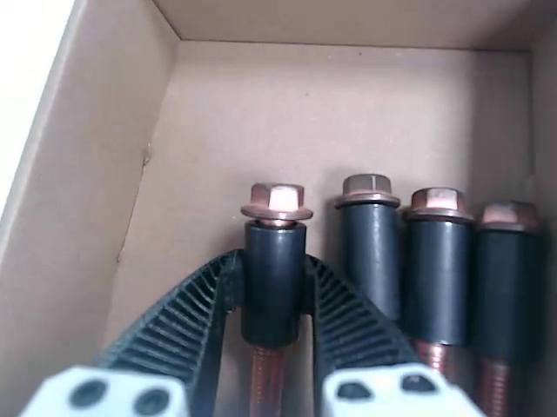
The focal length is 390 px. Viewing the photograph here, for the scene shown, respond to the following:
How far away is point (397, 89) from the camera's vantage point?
0.15m

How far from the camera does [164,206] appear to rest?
0.15m

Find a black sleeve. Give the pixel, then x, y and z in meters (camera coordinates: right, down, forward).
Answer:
[273,252], at (-0.004, 0.013, 0.116)

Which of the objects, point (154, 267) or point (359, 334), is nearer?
point (359, 334)

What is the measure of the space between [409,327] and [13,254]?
4.52 inches

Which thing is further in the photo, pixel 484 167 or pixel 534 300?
pixel 484 167

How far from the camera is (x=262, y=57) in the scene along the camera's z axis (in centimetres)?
16.2

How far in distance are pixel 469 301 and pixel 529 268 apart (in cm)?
1.9

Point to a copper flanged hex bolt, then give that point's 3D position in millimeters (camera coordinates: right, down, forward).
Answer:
(277,201), at (-3, -2, 116)

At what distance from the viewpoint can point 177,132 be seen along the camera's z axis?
0.16 meters

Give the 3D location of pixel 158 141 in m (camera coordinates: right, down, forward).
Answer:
(-0.052, -0.028, 0.161)

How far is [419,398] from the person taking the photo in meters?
0.07

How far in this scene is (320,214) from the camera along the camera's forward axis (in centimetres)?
14.2

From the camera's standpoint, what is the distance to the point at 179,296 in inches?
4.13

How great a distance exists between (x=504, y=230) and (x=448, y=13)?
7.9cm

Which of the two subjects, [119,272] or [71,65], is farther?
[119,272]

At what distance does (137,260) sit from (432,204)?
10.7 centimetres

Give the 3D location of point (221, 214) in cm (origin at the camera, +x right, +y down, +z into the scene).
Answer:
(-2.4, 0.2, 14.8)

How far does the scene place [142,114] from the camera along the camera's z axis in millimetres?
157
